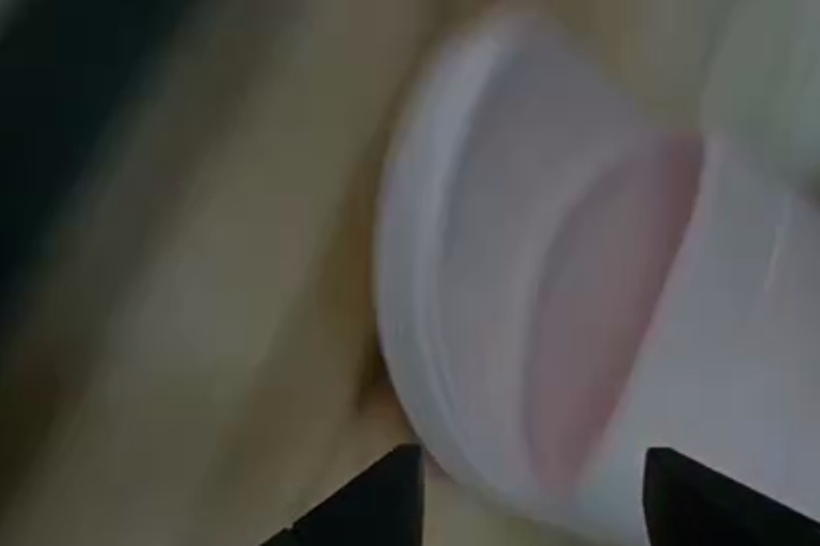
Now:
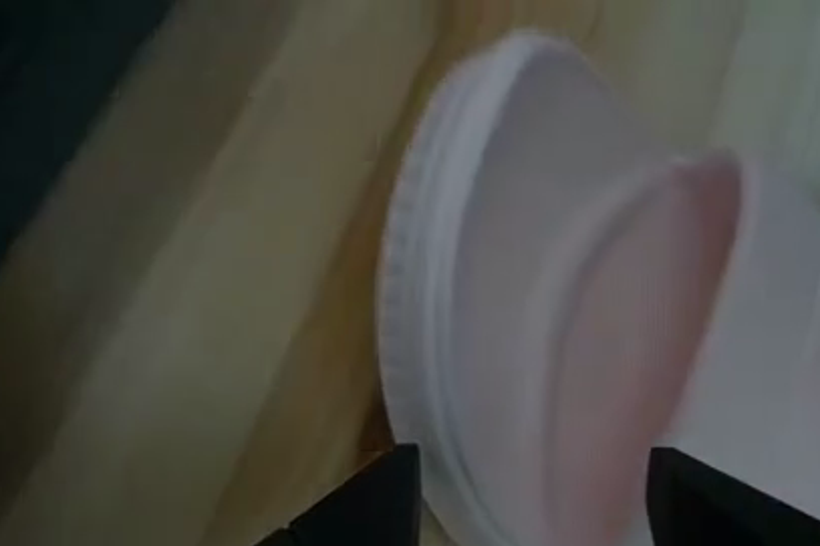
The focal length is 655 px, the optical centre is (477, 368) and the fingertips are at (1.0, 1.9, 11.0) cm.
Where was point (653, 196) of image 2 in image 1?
[628, 173]
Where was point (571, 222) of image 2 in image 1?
[549, 191]
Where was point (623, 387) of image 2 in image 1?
[594, 338]
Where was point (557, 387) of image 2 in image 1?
[535, 335]
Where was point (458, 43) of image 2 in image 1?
[451, 28]
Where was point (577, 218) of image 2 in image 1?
[555, 188]
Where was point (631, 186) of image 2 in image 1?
[606, 164]
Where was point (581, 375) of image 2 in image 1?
[557, 326]
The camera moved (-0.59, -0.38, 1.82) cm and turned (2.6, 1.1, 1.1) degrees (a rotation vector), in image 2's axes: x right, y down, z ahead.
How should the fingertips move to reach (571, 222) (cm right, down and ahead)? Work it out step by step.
Same point in image 1: (549, 191)
Lens distortion: small
With the camera's turn undone = (549, 191) rotated by (-2.6, -1.1, -1.1) degrees = (532, 222)
Disparity in x = 532 - 571 = -39 px
Pixels from centre = 532 - 477 = 55 px
Depth = (focal length * move right - pixels from centre * move ahead) / disparity = (655 * (-0.59) - 55 * 1.82) / (-39) = (-386.45 - 100.1) / (-39) = -486.55 / (-39) = 12.5 cm
Right of the camera = (x - centre x) * depth / focal length = (571 - 477) * 12.5 / 655 = 1.8 cm
Down from the camera = (y - centre y) * depth / focal length = (222 - 368) * 12.5 / 655 = -2.8 cm
From the fingertips = (right, down, depth) - fingertips = (1.8, -2.8, 12.5) - (1.0, 1.9, 11.0) = (0.8, -4.7, 1.5) cm
Is that point where the fingertips would close? no
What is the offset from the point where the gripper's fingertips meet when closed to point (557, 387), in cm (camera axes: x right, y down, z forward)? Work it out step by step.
Same point in image 1: (535, 335)
Lens distortion: small
With the camera's turn undone = (535, 335) rotated by (-2.6, -1.1, -1.1) degrees = (522, 364)
Disparity in x = 522 - 557 = -35 px
Pixels from centre = 522 - 477 = 45 px
Depth = (focal length * move right - pixels from centre * move ahead) / disparity = (655 * (-0.59) - 45 * 1.82) / (-35) = (-386.45 - 81.9) / (-35) = -468.35 / (-35) = 13.4 cm
Right of the camera = (x - centre x) * depth / focal length = (557 - 477) * 13.4 / 655 = 1.6 cm
Down from the camera = (y - centre y) * depth / focal length = (387 - 368) * 13.4 / 655 = 0.4 cm
From the fingertips = (right, down, depth) - fingertips = (1.6, 0.4, 13.4) - (1.0, 1.9, 11.0) = (0.6, -1.5, 2.4) cm
Is that point where the fingertips would close? no
